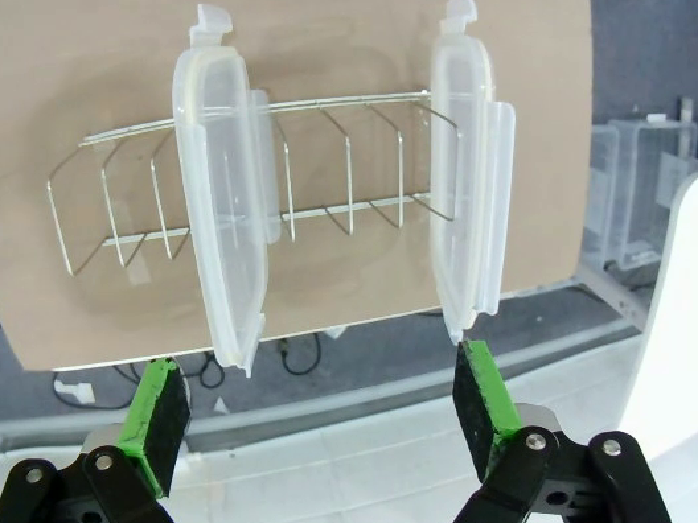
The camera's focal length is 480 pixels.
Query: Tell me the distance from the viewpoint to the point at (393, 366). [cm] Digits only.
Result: 168.4
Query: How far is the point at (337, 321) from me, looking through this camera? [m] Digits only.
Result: 0.450
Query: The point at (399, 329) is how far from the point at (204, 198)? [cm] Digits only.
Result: 144.8
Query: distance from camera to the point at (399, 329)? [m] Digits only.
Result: 1.621
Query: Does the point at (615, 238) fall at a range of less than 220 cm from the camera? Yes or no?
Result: yes
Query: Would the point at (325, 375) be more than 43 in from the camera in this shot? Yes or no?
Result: yes
